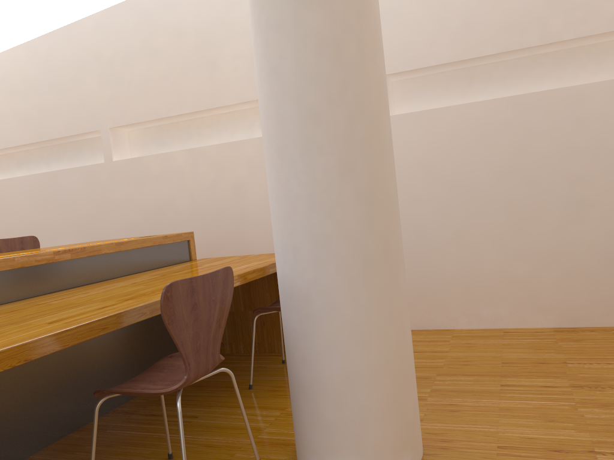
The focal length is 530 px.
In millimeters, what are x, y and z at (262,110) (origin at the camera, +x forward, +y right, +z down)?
(1698, -143, -382)

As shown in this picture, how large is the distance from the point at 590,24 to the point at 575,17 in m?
0.09

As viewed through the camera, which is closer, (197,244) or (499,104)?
(499,104)

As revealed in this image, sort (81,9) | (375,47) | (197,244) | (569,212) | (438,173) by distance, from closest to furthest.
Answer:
(375,47) → (569,212) → (438,173) → (197,244) → (81,9)

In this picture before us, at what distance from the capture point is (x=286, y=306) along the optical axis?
170cm

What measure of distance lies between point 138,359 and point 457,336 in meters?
1.80

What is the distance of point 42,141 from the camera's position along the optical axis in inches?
176

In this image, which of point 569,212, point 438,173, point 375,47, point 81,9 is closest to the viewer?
point 375,47

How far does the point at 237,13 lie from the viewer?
3.71 metres

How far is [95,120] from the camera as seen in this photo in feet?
13.8

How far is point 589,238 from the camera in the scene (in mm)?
3028

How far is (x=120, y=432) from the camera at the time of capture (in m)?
2.23

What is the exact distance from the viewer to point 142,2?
3976mm

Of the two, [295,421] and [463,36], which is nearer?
[295,421]

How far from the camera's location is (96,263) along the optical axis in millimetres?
2563

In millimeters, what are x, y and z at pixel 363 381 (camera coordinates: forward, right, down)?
(1595, 170, 456)

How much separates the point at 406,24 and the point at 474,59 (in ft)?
1.56

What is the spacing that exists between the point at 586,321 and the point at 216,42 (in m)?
3.01

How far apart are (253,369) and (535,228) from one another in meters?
1.82

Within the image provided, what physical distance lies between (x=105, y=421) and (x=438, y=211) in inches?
86.3

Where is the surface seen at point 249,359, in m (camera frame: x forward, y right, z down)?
(3.13, -0.34, 0.77)

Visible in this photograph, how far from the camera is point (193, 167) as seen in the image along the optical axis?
392cm

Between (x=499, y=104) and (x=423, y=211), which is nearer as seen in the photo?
(x=499, y=104)
